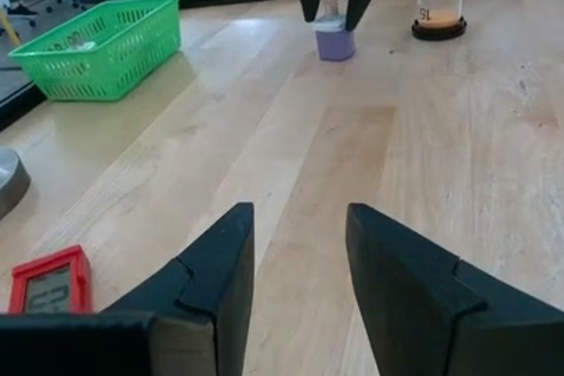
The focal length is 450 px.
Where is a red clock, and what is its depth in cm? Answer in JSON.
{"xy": [51, 279], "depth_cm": 21.6}
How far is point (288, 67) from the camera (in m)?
0.401
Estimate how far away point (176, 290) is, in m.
0.064
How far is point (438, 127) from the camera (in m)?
0.276
